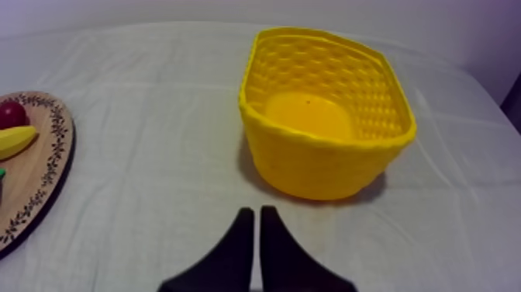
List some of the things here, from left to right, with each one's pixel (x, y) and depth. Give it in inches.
- round wooden tray: [34, 178]; 10.6 in
- yellow basket: [324, 114]; 17.0 in

